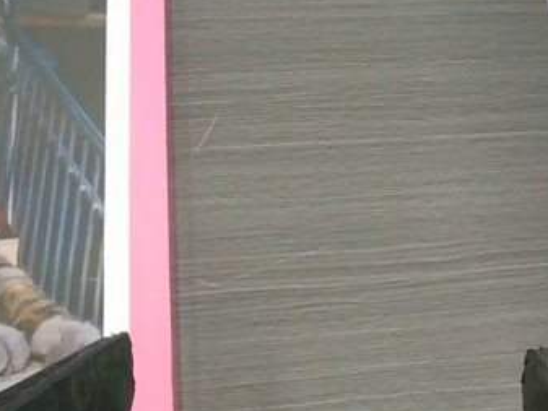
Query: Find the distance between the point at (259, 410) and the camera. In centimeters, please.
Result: 34.8 cm
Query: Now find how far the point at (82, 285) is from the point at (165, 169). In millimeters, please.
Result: 78 mm
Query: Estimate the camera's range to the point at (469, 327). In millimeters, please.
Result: 372 mm
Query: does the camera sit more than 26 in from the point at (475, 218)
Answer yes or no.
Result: no
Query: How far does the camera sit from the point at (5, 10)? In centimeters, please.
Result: 45.1 cm
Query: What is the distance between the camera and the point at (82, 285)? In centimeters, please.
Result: 37.4 cm
